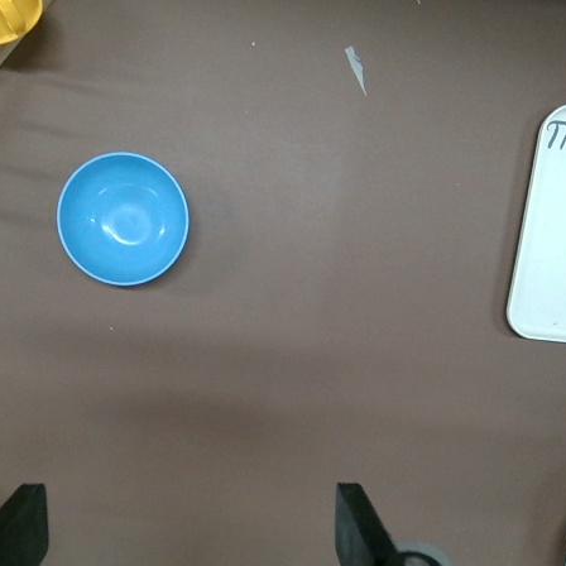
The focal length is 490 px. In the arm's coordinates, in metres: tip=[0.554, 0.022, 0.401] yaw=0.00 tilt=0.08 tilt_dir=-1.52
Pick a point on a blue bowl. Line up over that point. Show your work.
Blue bowl: pixel (123, 211)
Spot straight below the gripper: (213, 304)
Gap right in the picture ~ -0.097 m
Gap up in the picture ~ 0.108 m
Picture right, in the arm's axes = (cos(yaw), sin(yaw)) = (cos(0.00), sin(0.00)) = (1.000, 0.000)
Picture up, in the arm's axes = (-sin(yaw), cos(yaw)) = (0.000, 1.000)
Move = gap right * picture right + gap up * picture up = -0.097 * (1.000, 0.000) + 0.108 * (0.000, 1.000) = (-0.097, 0.108) m
Goal = tip + move = (0.554, 0.022) + (-0.097, 0.108) = (0.457, 0.130) m
Distance to move = sqrt((-0.097)**2 + 0.108**2) = 0.145 m
Lined up to begin with (within 0.02 m)? 0.145 >= 0.02, so no
